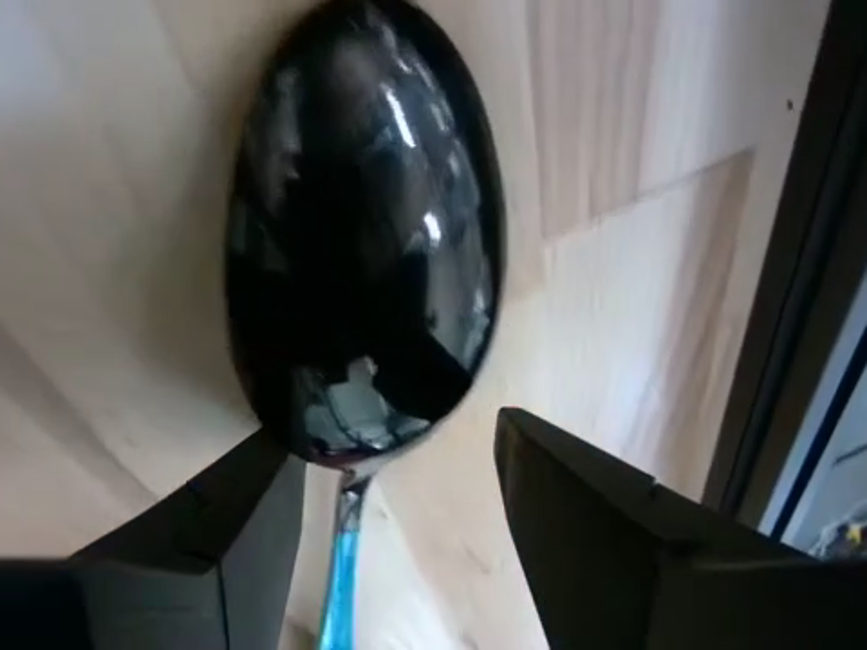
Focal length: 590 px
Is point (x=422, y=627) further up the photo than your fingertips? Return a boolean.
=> False
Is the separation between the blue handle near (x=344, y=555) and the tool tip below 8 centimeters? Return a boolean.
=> True
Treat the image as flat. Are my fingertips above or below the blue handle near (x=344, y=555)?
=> Above
